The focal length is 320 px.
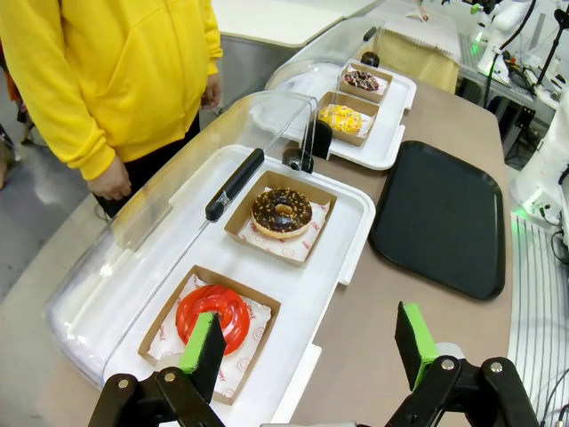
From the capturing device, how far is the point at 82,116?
1.416 ft

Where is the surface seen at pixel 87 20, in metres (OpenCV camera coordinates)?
(-0.300, -0.302, 0.358)

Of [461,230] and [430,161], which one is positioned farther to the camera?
[430,161]

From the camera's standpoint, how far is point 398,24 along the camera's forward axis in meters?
1.316

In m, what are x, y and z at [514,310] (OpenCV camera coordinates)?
(0.527, 0.212, 0.584)

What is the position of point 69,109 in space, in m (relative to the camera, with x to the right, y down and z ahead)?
(-0.335, -0.169, 0.406)

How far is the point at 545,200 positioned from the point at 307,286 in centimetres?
79.3

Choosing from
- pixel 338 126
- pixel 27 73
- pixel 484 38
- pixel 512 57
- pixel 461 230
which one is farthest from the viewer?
pixel 484 38

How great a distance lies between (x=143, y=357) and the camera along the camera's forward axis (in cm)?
34.2

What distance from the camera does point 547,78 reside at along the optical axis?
48.03 inches

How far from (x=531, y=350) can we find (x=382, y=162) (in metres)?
0.544

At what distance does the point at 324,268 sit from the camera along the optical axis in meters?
0.470

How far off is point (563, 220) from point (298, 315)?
883 mm

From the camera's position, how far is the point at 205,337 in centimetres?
11.3

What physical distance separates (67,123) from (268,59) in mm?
1298

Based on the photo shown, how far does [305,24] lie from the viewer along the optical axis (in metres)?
1.156

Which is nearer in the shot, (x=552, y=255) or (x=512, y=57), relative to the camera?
(x=552, y=255)

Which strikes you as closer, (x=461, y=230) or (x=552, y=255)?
(x=461, y=230)

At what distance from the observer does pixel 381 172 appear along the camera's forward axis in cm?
61.5

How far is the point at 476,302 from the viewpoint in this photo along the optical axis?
1.475ft

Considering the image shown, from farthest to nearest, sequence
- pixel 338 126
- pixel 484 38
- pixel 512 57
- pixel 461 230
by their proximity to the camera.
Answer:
1. pixel 484 38
2. pixel 512 57
3. pixel 338 126
4. pixel 461 230

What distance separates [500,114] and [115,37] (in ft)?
6.043

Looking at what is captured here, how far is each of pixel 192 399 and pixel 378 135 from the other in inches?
27.12
